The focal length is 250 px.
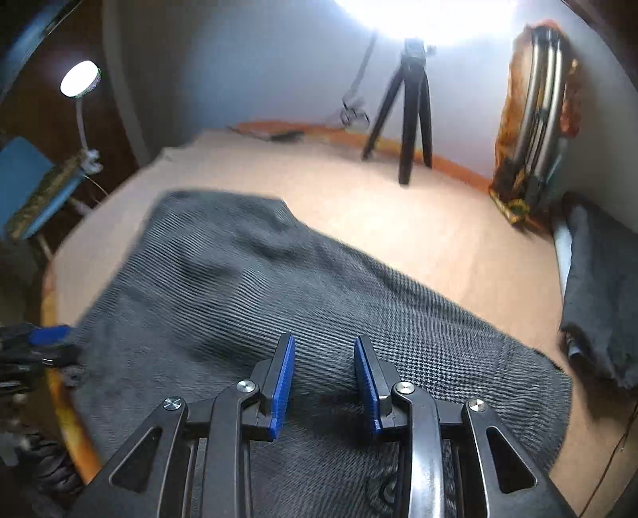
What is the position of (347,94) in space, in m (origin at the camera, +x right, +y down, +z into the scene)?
(0.049, -0.349, 0.377)

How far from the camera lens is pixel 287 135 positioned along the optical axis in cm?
39.7

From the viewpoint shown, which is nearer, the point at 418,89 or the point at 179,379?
the point at 179,379

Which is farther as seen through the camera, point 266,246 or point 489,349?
point 266,246

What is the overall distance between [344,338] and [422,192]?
0.788ft

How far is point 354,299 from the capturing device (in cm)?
16.5

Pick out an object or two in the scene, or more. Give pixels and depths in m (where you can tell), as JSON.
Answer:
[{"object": "folded dark garment", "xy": [598, 287]}, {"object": "blue chair", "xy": [28, 183]}, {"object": "pants", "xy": [319, 302], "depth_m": 0.163}]

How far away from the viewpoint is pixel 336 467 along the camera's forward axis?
0.347 ft

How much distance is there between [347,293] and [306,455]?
0.111m

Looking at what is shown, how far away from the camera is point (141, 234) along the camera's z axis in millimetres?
210

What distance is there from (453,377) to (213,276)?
183 millimetres

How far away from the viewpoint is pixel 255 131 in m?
0.470

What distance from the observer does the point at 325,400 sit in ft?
0.394

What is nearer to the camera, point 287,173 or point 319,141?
point 287,173

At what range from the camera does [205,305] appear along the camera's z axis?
0.168m

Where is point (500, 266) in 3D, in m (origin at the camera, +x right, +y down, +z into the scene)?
(0.190, -0.010, 0.213)

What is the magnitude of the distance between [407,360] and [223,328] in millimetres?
117

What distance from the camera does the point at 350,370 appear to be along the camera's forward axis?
0.124 metres
